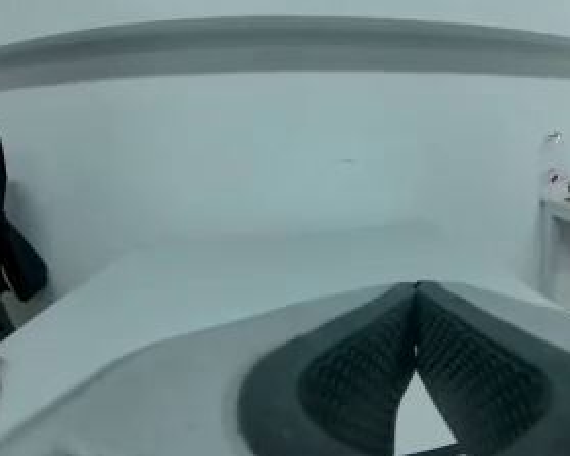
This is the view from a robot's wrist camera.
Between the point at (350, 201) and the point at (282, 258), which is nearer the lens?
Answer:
the point at (282, 258)
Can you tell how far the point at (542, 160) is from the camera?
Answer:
97.8 centimetres
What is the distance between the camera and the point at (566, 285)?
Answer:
110.2 centimetres
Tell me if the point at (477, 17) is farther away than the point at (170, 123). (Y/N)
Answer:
N
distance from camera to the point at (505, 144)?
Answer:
99.0 centimetres
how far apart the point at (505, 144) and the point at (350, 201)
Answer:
68.8 centimetres
